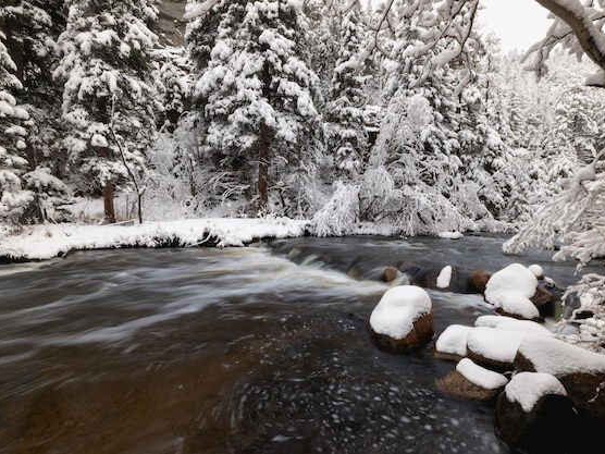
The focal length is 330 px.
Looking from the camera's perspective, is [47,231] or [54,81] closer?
[47,231]

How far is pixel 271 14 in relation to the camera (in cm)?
1339

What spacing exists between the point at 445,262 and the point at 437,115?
945cm

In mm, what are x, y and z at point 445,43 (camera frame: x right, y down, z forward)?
(6864, -8819, 15929)

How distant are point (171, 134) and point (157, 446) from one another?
19202 millimetres

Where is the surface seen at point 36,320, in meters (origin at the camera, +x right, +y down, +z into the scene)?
(-4.27, 1.50, 5.35)

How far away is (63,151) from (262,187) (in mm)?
8234

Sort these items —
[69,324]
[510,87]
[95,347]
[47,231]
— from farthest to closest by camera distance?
[510,87] > [47,231] > [69,324] > [95,347]

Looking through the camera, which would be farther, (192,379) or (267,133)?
(267,133)

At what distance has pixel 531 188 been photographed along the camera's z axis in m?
20.6

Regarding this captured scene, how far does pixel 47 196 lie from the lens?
36.9ft

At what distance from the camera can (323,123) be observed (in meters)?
15.4

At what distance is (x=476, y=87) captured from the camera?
56.7 ft

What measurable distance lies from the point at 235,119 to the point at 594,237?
1296cm

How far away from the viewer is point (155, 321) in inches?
207

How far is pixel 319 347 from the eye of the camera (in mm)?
4281

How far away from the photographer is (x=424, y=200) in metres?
13.2

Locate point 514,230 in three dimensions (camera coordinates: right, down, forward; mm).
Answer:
(10370, 159, 16261)

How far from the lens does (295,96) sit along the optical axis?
13.8 m

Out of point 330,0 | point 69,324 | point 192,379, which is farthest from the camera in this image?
point 69,324

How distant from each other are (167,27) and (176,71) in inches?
643

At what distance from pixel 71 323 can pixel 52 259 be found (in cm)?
554

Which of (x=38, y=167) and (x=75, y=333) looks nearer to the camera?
(x=75, y=333)
